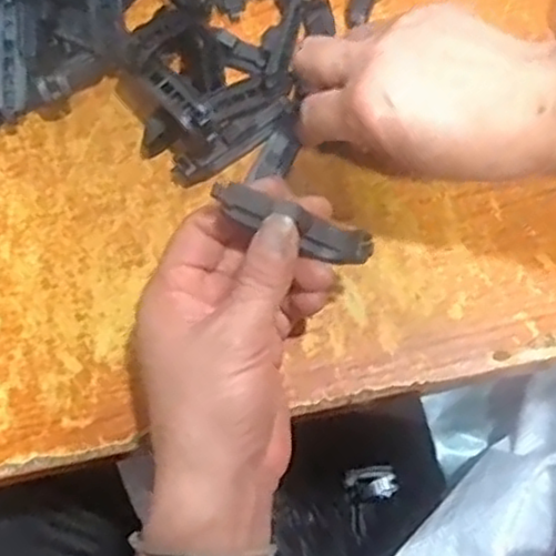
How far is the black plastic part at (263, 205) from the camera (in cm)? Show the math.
Edge pixels: (211, 192), (370, 257)
Real span ≈ 7.8 cm
Span in the image = √((370 - 211)² + (257 - 192)²) = 172 px
Focal length ≈ 780 px
Depth = focal length × real span / span in the image = 780 × 7.8 / 172 = 35.4 cm
